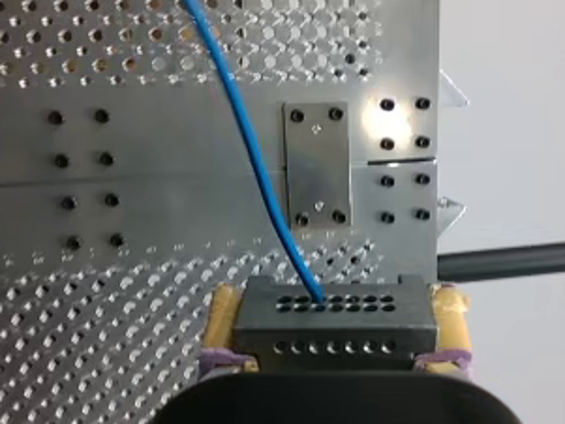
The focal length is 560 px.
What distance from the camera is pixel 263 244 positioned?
17.96 inches

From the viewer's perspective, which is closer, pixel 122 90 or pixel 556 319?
pixel 122 90

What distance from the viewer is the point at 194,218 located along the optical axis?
0.45 m

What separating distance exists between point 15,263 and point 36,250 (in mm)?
18

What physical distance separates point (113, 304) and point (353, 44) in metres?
0.27

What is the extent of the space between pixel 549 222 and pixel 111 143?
39.0 centimetres

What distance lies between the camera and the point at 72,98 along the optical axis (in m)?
0.42

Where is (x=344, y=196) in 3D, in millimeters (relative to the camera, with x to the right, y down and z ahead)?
(50, -13, 451)

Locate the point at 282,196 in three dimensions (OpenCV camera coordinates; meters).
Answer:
(0.000, -0.013, 0.451)

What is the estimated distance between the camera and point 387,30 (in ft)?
1.43

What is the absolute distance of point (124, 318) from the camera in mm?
455

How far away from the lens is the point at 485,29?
46.1cm

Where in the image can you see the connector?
(335, 327)

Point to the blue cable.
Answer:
[254,160]

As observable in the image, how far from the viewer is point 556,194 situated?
50.8cm

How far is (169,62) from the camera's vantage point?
42.1 centimetres

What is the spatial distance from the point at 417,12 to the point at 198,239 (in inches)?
9.65

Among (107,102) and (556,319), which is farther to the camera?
(556,319)
